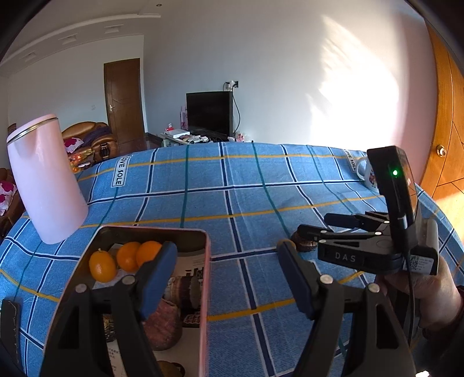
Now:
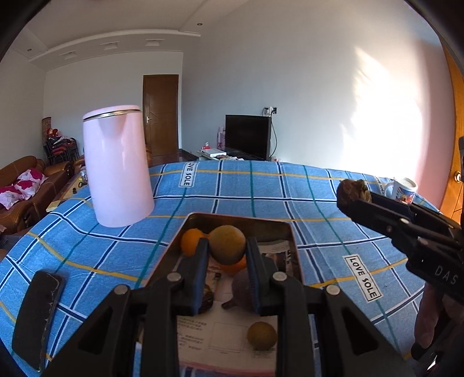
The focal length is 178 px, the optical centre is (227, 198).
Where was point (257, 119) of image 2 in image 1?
[218, 95]
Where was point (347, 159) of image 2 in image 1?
[315, 130]
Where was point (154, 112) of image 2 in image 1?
[117, 99]
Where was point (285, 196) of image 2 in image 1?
[226, 184]
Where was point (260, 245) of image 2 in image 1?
[180, 257]
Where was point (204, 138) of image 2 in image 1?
[167, 120]
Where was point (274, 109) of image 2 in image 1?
[235, 82]
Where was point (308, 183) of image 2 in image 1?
[258, 164]
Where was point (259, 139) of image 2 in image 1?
[221, 115]
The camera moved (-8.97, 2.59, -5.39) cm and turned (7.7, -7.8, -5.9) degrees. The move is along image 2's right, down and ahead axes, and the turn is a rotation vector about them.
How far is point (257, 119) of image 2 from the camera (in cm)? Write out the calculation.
Match in image 1: (218, 95)
Lens distortion: too large to triangulate
Depth ≈ 161.7 cm
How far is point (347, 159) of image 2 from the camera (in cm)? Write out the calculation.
Match in image 1: (315, 130)
Lens distortion: too large to triangulate
Depth ≈ 110.1 cm
